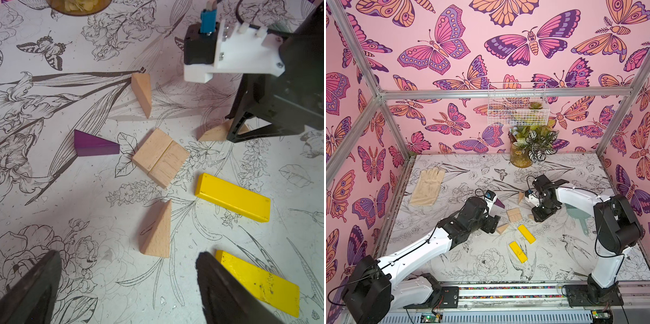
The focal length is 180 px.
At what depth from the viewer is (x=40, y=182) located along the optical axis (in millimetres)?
216

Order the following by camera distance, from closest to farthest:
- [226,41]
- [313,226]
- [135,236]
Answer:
1. [226,41]
2. [135,236]
3. [313,226]

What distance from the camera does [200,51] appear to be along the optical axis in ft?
0.635

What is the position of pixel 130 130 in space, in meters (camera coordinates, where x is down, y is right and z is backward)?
(-0.046, -0.050, -0.273)

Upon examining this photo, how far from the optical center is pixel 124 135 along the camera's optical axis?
0.268 m

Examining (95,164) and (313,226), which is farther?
(313,226)

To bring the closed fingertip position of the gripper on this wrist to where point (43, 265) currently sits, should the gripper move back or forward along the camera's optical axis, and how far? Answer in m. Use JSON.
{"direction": "back", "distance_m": 0.021}

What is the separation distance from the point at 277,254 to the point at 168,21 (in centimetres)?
42.0

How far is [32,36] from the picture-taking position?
11.56 inches

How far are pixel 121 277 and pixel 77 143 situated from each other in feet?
0.521

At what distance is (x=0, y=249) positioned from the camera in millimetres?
182

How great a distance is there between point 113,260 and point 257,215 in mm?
187

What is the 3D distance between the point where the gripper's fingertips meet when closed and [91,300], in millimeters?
148

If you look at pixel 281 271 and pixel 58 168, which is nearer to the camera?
pixel 58 168

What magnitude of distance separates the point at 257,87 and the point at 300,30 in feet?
0.166

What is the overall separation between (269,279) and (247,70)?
215 mm

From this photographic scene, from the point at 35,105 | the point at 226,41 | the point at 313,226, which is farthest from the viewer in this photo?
the point at 313,226

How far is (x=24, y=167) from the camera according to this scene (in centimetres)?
21.7

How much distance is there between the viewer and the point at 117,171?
24.6 cm

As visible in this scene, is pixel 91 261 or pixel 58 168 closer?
pixel 91 261

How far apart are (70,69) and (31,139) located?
0.135 meters

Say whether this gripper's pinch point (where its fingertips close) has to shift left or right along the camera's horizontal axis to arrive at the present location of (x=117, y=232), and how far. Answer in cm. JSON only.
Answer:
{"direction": "left", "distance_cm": 4.0}

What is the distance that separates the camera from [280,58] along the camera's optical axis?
0.638ft

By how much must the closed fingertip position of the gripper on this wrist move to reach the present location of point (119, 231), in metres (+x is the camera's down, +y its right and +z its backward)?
(0.032, -0.038, -0.127)

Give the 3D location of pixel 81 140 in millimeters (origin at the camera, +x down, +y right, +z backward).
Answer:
(-25, -105, -218)

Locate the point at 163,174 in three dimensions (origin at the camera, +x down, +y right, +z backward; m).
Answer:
(0.015, -0.001, -0.245)

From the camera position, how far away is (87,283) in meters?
0.195
